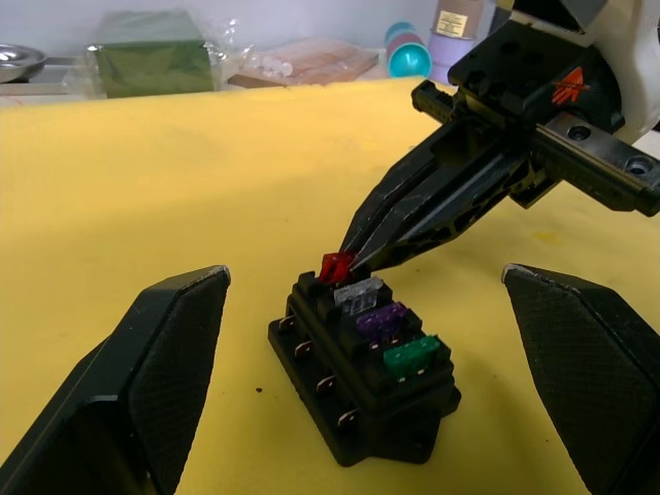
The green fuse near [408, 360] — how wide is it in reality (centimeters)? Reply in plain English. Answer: From the image, the width of the green fuse near [408, 360] is estimated at 1.1 centimeters.
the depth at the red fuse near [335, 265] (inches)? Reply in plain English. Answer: The estimated depth of the red fuse near [335, 265] from the camera is 6.2 inches.
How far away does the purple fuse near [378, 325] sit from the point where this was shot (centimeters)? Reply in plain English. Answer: Along the camera's viewing axis, the purple fuse near [378, 325] is 13.9 centimeters out.
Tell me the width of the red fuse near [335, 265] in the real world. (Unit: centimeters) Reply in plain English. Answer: To fit around the red fuse near [335, 265], the fingers should spread 1.1 centimeters.
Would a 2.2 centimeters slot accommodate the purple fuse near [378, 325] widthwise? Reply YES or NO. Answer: YES
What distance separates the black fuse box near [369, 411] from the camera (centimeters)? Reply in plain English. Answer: The camera is separated from the black fuse box near [369, 411] by 12.8 centimeters.
